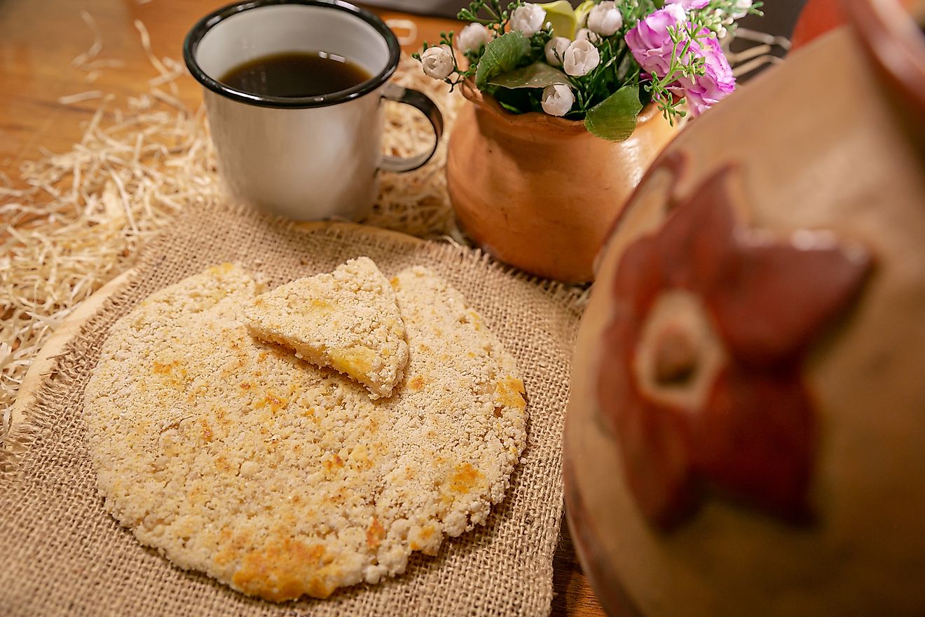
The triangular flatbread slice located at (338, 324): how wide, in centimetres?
6.9 cm
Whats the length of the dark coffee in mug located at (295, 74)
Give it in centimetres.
7.8 cm
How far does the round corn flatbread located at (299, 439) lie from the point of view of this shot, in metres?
0.466 m
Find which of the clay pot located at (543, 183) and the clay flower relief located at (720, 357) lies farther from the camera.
The clay pot
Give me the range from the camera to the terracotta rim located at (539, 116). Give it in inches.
20.1 in
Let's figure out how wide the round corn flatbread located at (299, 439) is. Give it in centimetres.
18.0 cm
